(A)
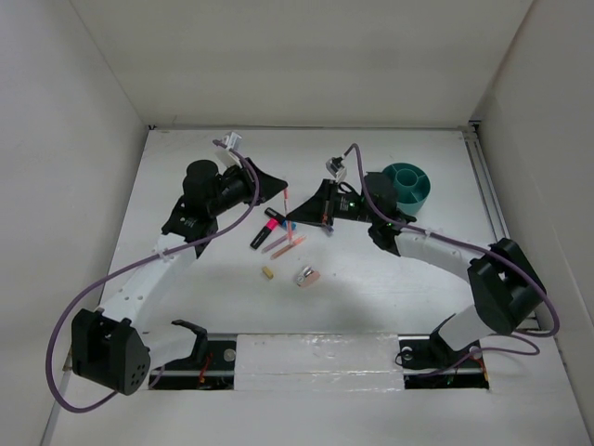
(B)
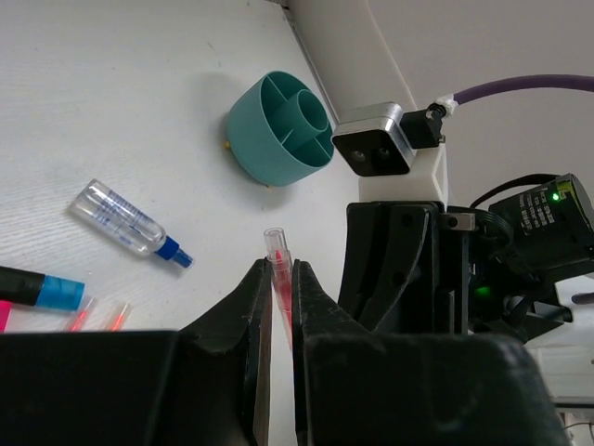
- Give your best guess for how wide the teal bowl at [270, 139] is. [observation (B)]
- around 145 mm
